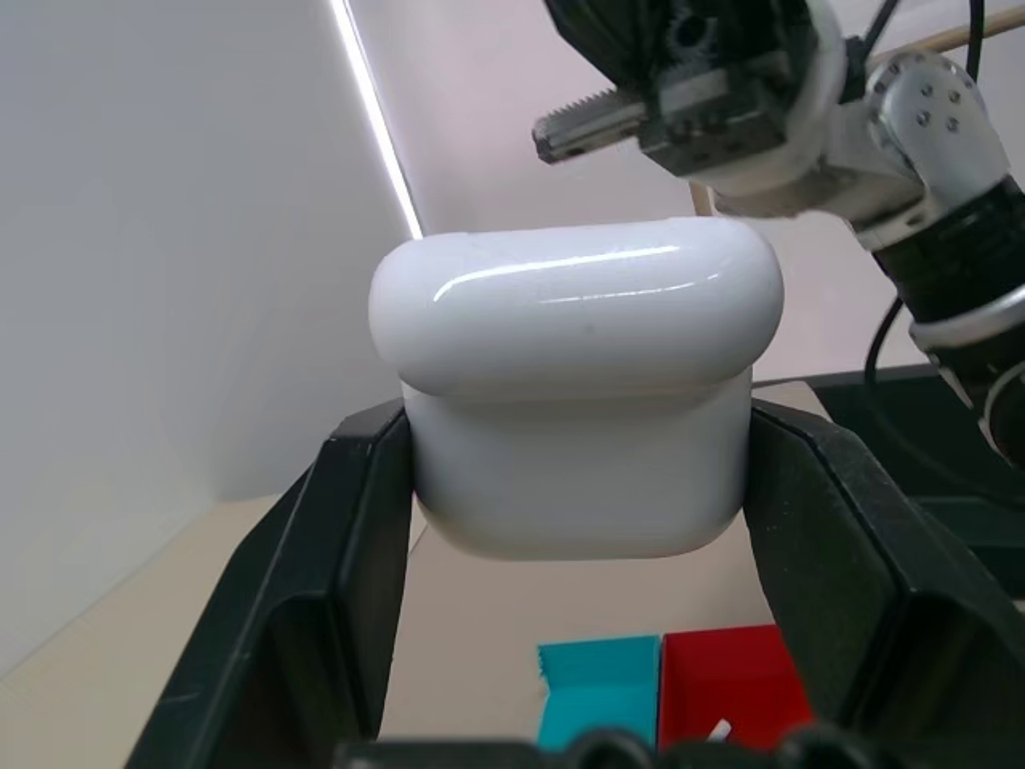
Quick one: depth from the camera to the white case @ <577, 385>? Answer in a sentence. Looking through the camera, the white case @ <577, 385> is about 7.8 centimeters away.
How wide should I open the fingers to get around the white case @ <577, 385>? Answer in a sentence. Side to side, the width of the white case @ <577, 385> is about 4.8 centimeters.
